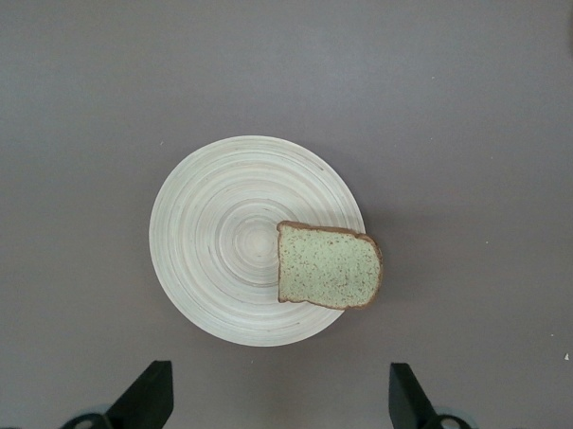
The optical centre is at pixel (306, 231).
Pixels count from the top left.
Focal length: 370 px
hey, could you tell me where the crust is compared to the gripper's fingertips? i'd like x, y, z in centimeters, with the camera's axes being x right, y down, z forward.
Answer: -0.3, -7.1, 33.2
What is the position of the bread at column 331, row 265 relative to the gripper's fingertip point, as x, y, z in centimeters with camera axes x right, y down, z forward?
Answer: 4.4, -1.7, 32.0
